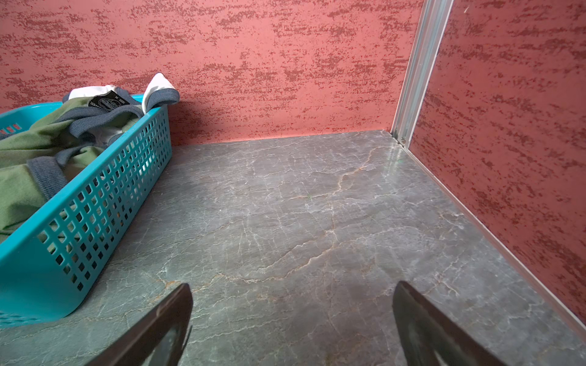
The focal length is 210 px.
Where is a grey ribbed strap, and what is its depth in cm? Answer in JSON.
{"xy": [165, 95], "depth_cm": 30.0}
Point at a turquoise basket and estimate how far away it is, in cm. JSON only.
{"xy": [56, 253], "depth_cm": 16.9}
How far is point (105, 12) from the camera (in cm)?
33.2
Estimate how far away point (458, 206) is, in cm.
28.1
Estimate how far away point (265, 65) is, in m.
0.39
